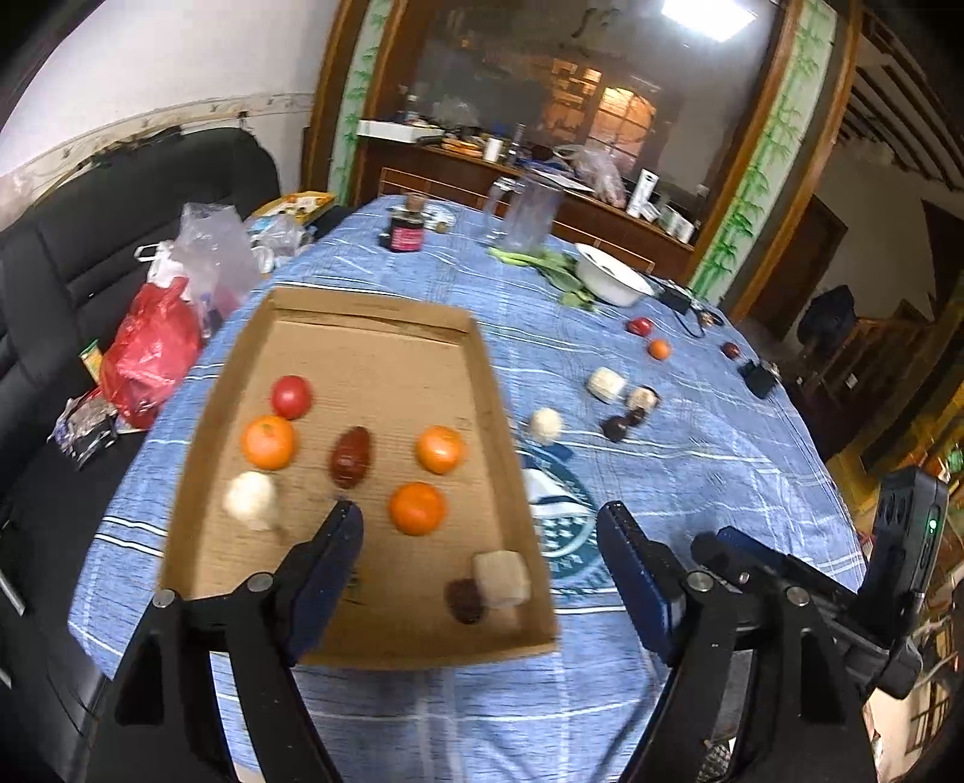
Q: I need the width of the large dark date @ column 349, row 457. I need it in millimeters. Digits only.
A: 28
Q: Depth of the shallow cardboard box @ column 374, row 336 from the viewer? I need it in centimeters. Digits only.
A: 34.6
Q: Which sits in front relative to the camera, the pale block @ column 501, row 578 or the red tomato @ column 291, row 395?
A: pale block
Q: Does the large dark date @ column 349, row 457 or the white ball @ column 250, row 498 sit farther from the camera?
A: large dark date
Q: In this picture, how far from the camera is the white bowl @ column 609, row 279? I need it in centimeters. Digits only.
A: 52.9
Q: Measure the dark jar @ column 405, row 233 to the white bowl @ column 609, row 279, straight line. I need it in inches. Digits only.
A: 12.4
